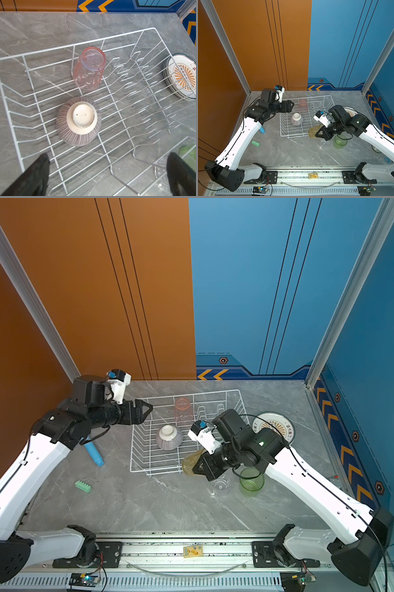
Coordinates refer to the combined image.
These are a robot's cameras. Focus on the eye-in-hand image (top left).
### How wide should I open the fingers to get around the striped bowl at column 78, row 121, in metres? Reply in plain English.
The striped bowl at column 78, row 121: about 0.101 m.

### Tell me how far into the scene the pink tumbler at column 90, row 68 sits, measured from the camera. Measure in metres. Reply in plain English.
Roughly 0.339 m from the viewpoint.

